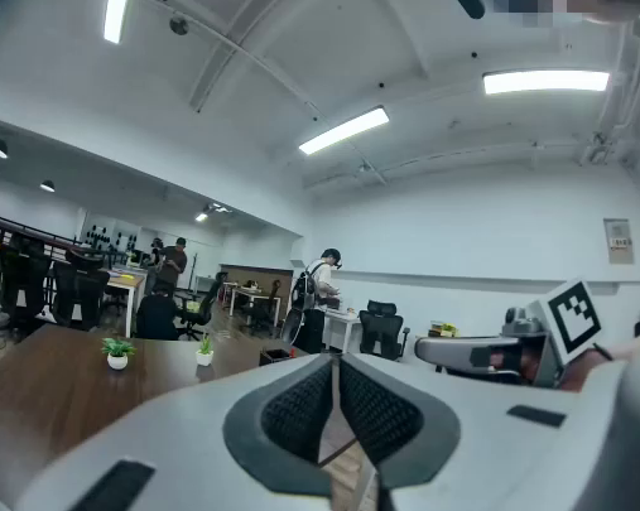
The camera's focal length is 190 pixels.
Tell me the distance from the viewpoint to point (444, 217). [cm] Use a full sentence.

Seen from the camera, point (444, 217) lies at a depth of 234.0 cm.

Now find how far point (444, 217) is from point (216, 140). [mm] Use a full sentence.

A straight line from point (216, 140) to point (444, 217) would be 3681 mm long.

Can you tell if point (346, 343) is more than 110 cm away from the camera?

Yes.

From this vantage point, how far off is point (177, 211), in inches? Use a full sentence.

In this image, the depth of point (177, 211) is roughly 178.0 in.

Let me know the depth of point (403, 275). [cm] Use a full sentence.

Relative to the camera, point (403, 275) sits at a depth of 265.5 cm.

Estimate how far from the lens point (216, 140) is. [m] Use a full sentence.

The z-distance from the camera to point (216, 140) is 2.580 m.

